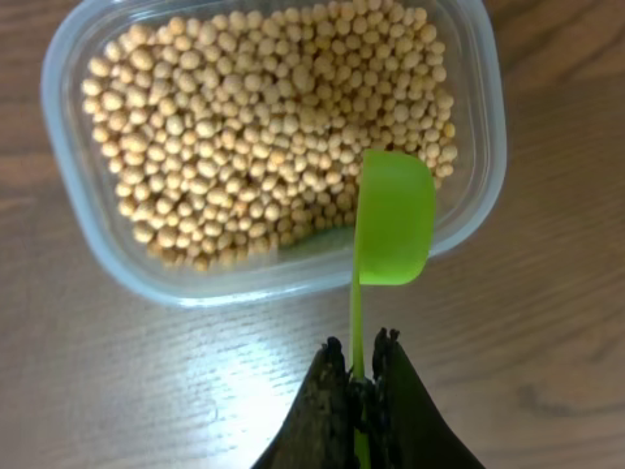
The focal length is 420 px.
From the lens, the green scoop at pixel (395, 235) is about 12.1 centimetres away.
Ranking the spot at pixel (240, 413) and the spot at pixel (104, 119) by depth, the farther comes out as the spot at pixel (240, 413).
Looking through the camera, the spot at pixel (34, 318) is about 23.4 centimetres away.
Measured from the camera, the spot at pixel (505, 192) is 23.6 centimetres away.
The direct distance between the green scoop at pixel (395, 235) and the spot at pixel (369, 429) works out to 6.3 centimetres.
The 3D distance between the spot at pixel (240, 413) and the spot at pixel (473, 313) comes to 15.1 centimetres.
